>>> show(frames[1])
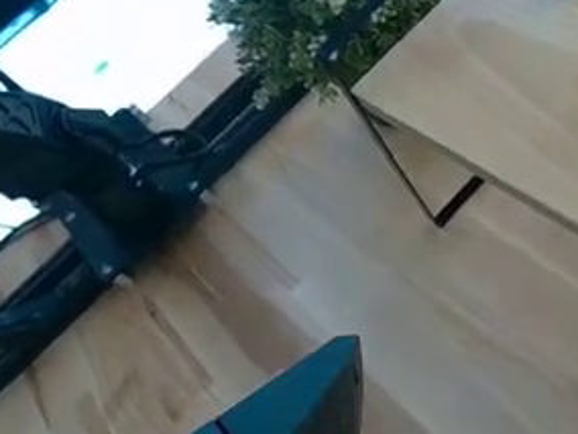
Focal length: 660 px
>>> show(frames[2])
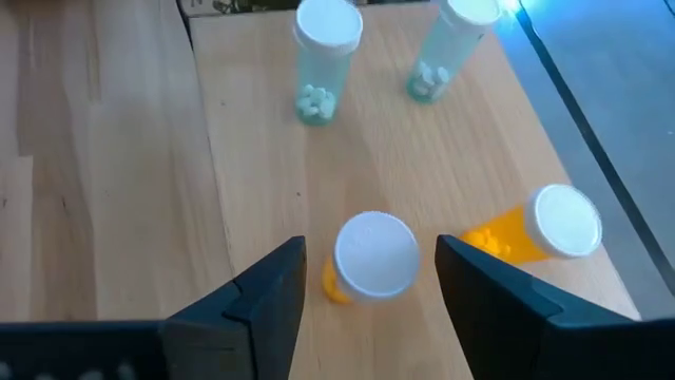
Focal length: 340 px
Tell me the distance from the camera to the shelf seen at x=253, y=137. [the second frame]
~17.6 cm

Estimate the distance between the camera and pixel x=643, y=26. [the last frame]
~190.8 cm

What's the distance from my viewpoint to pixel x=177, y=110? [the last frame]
~33.4 cm

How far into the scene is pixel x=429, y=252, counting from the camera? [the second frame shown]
~17.0 cm

